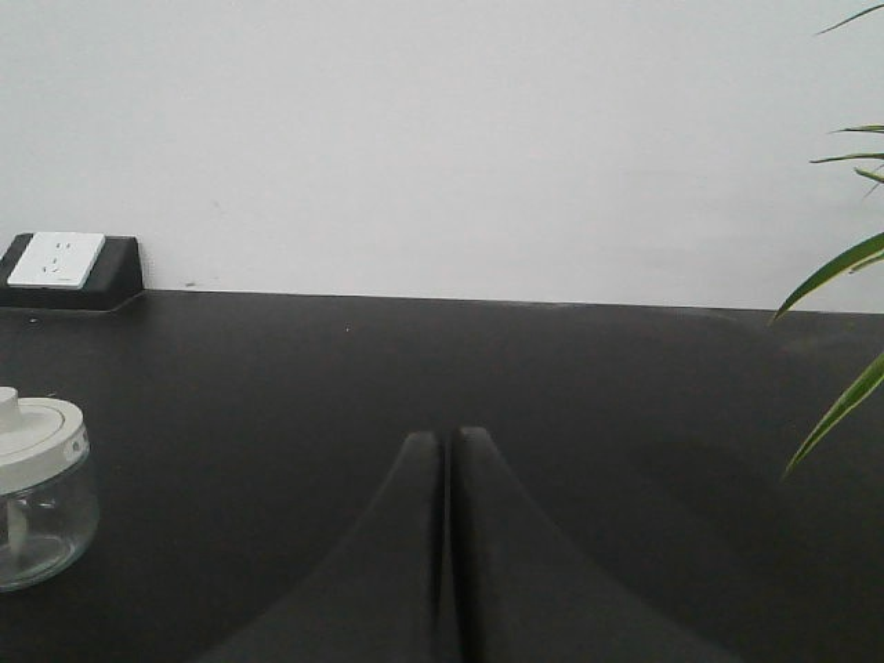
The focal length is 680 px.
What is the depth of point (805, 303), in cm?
88.0
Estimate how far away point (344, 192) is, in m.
0.841
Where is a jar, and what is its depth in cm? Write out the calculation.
Position in the image: (37, 492)
Opposite edges: (50, 398), (50, 578)
Apparent size = 578 − 398 = 180 px
True size ≈ 9.8 cm
Distance from the camera = focal length × true size / apparent size = 680 × 9.8 / 180 = 37.0 cm
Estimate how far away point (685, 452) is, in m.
0.527
